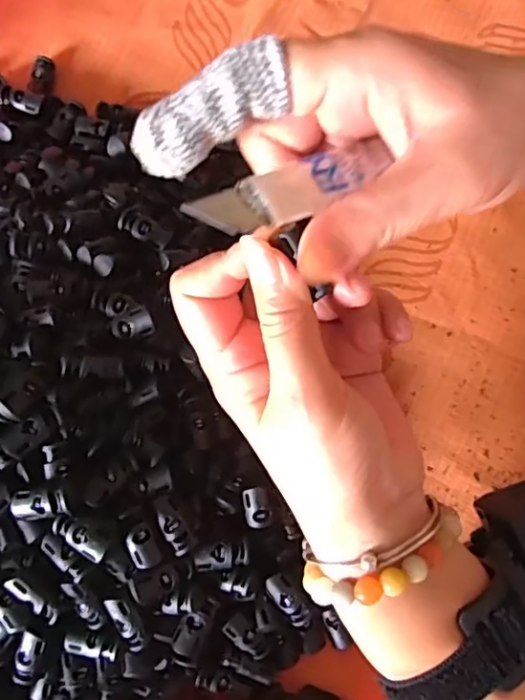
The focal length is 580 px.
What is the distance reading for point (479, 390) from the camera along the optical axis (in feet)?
1.037

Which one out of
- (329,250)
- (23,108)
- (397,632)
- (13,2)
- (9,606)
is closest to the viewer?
(329,250)

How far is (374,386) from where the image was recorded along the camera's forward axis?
242 mm

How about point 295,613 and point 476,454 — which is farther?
point 476,454

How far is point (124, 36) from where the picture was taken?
392 mm

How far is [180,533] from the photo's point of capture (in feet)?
0.844

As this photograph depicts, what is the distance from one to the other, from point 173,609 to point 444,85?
23.4 centimetres

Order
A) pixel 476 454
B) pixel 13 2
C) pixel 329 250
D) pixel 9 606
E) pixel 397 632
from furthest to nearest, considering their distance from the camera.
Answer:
1. pixel 13 2
2. pixel 476 454
3. pixel 9 606
4. pixel 397 632
5. pixel 329 250

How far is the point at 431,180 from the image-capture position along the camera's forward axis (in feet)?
0.578

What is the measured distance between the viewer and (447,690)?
0.210 m

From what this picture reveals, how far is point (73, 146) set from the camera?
34.7 centimetres

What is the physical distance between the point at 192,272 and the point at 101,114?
205 millimetres

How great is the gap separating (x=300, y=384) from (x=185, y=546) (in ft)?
0.365

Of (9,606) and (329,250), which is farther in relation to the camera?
(9,606)

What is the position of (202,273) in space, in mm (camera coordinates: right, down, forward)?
(-21, -27, 211)

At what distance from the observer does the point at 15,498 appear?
0.833 ft

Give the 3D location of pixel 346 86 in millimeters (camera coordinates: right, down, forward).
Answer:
(27, -83, 187)

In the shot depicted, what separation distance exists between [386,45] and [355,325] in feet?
0.297

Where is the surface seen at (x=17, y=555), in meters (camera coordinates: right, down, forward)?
(-0.111, 0.094, 0.265)

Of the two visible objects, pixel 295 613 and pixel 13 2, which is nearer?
pixel 295 613

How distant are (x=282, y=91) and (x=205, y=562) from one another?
0.640 ft

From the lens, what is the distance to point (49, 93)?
37.7 centimetres

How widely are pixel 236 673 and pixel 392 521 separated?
0.400 feet
